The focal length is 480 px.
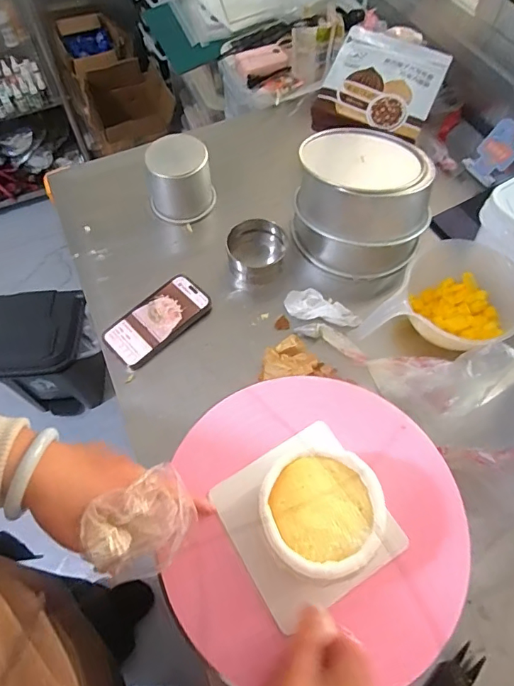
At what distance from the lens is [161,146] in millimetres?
750

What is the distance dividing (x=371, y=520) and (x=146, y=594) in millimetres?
942

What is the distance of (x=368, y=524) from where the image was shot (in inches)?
16.21

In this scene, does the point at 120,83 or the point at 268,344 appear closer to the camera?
the point at 268,344

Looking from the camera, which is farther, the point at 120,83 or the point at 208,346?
the point at 120,83

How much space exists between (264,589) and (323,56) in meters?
0.932

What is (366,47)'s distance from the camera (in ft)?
2.726

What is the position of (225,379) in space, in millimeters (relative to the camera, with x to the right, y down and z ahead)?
(-44, 50, 679)

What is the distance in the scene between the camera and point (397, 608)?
0.446 metres

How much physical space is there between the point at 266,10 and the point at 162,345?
863 mm

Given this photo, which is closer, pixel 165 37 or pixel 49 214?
pixel 165 37

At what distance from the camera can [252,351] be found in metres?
0.691

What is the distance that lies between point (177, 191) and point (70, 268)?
1023 mm

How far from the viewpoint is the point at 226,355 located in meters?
0.691

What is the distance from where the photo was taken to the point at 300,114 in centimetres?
103.1

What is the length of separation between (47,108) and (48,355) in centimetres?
83.3

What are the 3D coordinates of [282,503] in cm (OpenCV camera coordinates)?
(2.1, 13.3, 41.3)

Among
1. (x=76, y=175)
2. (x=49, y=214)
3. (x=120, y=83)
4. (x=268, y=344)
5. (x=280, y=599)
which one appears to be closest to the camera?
(x=280, y=599)

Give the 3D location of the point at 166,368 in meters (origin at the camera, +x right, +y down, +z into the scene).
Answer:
(-0.129, 0.035, 0.682)

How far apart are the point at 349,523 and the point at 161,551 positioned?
168 millimetres

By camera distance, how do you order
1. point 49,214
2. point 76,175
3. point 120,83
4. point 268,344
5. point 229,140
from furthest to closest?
point 49,214 → point 120,83 → point 229,140 → point 76,175 → point 268,344

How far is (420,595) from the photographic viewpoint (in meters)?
0.450

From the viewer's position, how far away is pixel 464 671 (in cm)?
52.0
